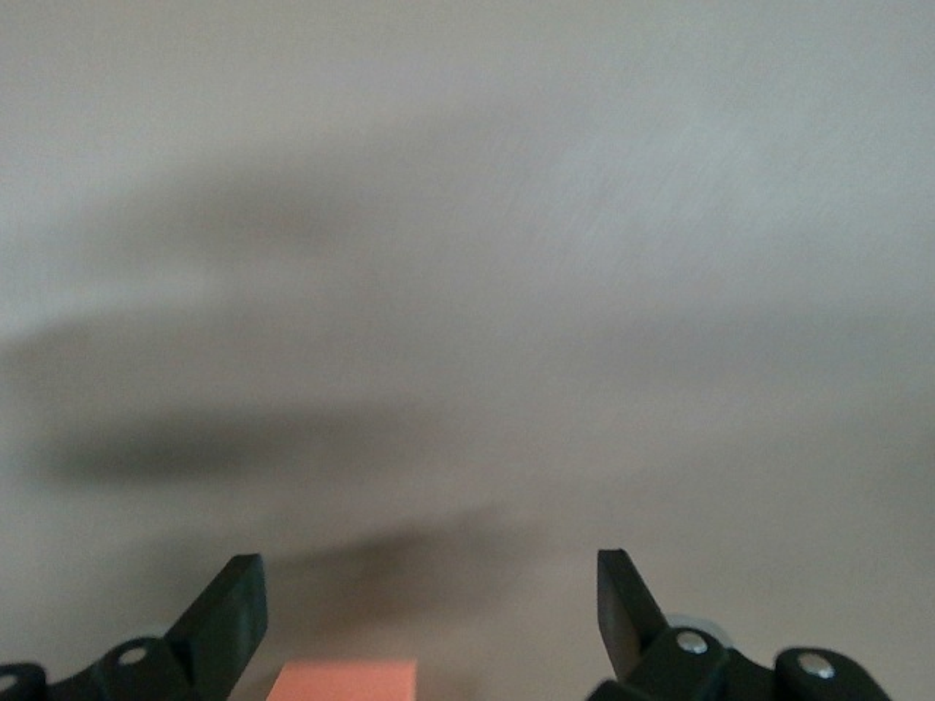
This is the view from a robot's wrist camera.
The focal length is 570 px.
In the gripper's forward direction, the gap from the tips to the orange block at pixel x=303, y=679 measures 75 millimetres.
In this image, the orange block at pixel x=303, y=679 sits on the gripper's left.
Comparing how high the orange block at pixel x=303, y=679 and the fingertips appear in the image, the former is lower.
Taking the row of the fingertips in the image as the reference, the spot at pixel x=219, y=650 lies below it.
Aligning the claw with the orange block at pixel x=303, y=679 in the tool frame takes 63 millimetres left and 94 millimetres down.
